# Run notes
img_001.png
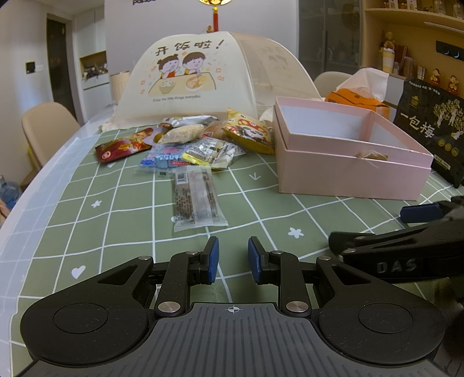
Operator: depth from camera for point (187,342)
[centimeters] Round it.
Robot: The camera is 5 centimetres from point (187,342).
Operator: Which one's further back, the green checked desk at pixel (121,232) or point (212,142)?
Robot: Point (212,142) lies farther out.
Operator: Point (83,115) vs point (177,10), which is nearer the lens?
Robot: Pretty sure it's point (177,10).
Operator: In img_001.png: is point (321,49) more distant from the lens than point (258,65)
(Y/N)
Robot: Y.
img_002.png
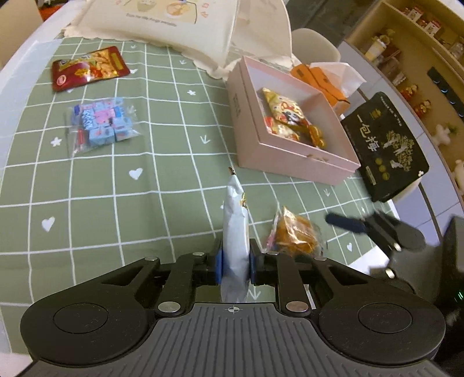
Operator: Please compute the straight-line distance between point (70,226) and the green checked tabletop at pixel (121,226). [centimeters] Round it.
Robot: The distance is about 5 centimetres.
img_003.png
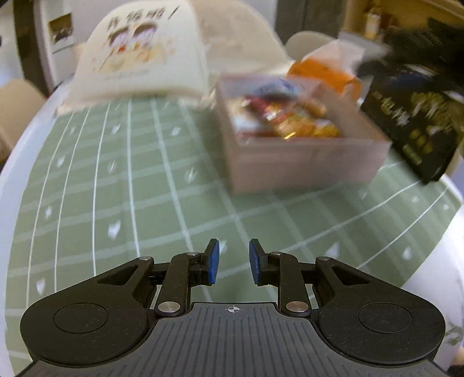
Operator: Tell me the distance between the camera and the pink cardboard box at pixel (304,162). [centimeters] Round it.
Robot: It's roughly 21 centimetres from the lens.
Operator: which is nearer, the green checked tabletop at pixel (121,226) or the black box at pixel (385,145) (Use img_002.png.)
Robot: the green checked tabletop
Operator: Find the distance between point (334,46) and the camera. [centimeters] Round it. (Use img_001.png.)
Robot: Close to 133 centimetres.
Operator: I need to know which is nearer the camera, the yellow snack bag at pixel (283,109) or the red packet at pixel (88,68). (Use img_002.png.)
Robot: The red packet is nearer.
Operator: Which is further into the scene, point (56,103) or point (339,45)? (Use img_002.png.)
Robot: Point (339,45) is more distant.
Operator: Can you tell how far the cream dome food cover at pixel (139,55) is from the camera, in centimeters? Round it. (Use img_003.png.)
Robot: 36 centimetres.
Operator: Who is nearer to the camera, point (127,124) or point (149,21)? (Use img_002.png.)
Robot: Pretty sure it's point (127,124).
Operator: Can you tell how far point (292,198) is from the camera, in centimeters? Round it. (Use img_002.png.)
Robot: Estimated at 30 centimetres.
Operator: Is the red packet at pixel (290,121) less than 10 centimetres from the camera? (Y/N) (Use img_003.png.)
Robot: N.
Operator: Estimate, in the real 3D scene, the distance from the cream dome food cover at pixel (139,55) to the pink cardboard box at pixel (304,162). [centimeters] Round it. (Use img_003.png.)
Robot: 39 centimetres
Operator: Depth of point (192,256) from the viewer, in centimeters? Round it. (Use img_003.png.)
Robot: 10 centimetres from the camera.
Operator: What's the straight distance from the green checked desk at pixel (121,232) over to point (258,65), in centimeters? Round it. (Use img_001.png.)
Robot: My estimate is 67 centimetres.
